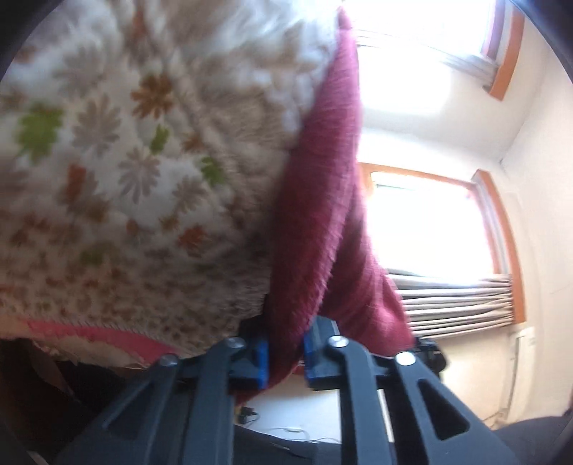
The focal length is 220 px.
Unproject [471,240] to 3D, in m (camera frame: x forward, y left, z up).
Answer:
(1.496, -1.701, 0.027)

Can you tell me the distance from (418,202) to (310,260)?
2050 millimetres

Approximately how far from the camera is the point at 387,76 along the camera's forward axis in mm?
1384

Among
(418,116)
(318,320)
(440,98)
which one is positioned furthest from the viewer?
(418,116)

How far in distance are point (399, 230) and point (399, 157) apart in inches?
31.05

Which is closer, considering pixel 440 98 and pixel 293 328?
pixel 293 328

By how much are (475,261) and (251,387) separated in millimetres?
2145

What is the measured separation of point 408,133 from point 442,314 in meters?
1.950

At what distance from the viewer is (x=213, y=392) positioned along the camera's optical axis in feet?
0.171

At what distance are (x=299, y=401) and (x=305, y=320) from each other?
1292 millimetres

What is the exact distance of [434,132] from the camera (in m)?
1.831

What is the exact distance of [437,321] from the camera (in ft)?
3.497

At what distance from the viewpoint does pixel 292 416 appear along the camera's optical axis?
0.982 m

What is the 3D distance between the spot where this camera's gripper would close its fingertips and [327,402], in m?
1.264

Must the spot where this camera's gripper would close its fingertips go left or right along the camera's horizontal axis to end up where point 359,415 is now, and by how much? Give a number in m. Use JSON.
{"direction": "right", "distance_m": 0.020}

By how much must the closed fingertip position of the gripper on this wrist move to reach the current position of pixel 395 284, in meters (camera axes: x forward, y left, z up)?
(1.069, -0.658, -0.213)

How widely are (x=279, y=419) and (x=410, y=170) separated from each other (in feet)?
7.332

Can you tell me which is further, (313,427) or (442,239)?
(442,239)

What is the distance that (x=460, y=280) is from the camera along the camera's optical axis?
3.610 feet

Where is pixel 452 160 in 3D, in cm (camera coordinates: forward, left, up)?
(178.2, -182.3, 91.3)

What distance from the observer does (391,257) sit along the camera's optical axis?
152.9 centimetres

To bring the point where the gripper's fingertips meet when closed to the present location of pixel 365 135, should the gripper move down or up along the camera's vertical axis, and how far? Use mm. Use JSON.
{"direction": "up", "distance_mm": 1152}

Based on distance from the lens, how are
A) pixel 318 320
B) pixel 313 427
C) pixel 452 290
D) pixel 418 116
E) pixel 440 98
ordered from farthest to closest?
pixel 418 116
pixel 440 98
pixel 452 290
pixel 313 427
pixel 318 320

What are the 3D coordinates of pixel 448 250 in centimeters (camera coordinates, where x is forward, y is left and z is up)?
(149.9, -136.8, -6.3)

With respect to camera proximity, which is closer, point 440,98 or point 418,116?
point 440,98

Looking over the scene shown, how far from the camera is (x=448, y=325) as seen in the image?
104.2 centimetres

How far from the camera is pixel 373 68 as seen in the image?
4.401ft
